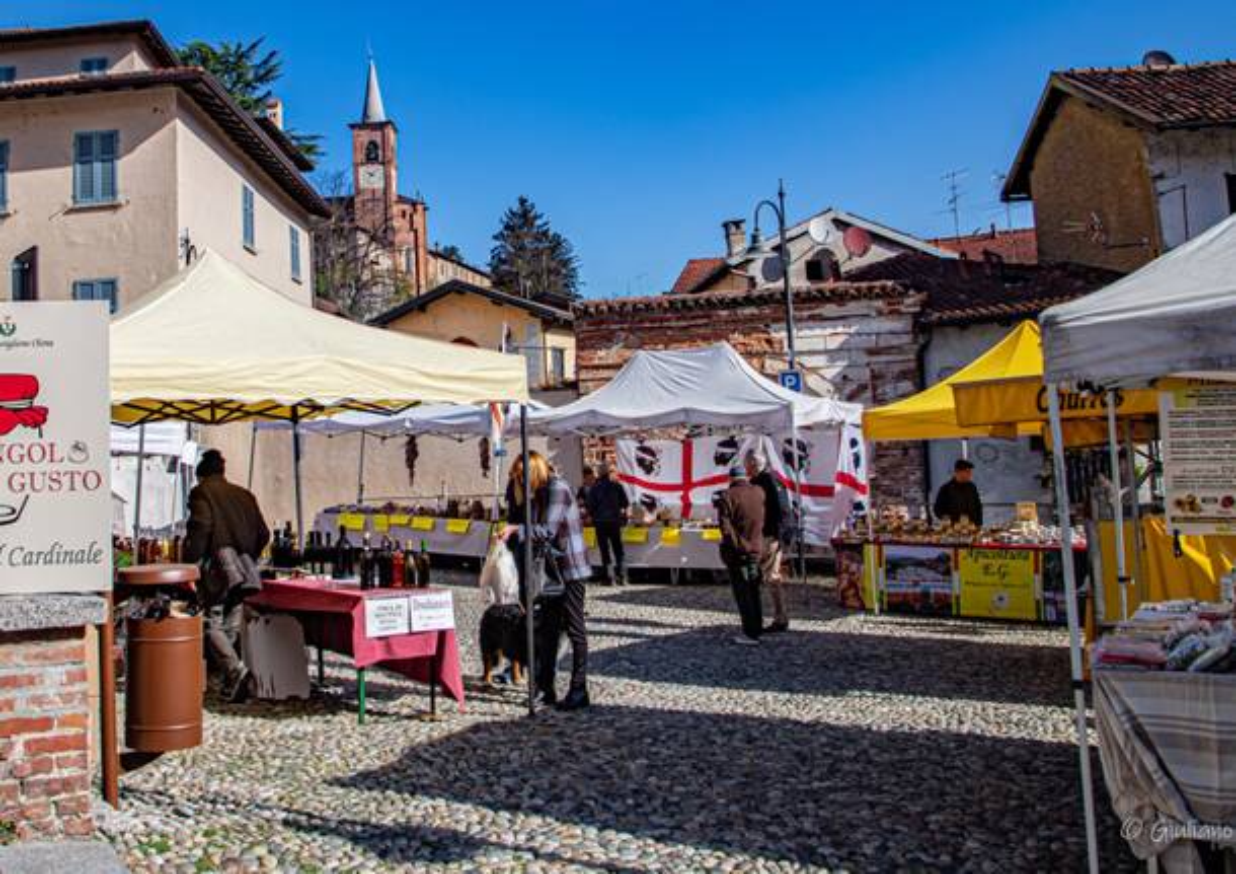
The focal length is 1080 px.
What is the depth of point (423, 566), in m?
7.305
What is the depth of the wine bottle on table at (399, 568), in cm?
719.5
